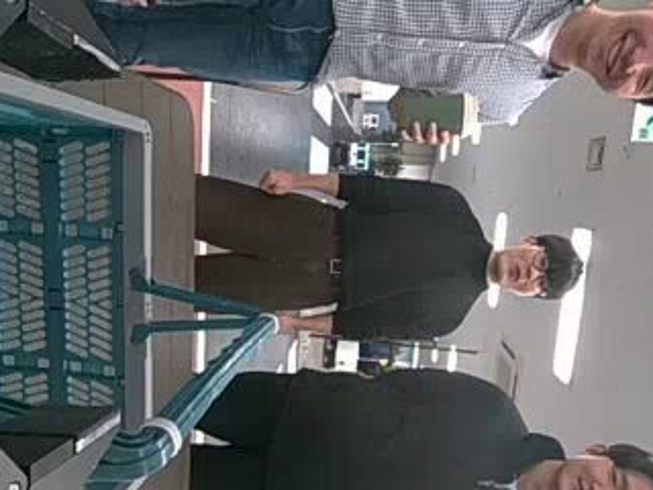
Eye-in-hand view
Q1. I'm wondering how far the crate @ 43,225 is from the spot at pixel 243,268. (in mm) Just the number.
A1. 1019

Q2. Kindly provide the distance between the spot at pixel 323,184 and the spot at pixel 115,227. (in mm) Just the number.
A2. 1031

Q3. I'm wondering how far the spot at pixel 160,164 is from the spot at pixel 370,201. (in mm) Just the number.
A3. 777

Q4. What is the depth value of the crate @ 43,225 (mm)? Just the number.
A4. 370

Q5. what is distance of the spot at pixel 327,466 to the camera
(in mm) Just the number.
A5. 1045

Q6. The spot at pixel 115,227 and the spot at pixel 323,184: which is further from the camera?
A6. spot at pixel 323,184

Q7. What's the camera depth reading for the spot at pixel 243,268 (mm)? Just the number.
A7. 1385

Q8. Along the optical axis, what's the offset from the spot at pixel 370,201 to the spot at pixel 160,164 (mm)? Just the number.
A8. -674

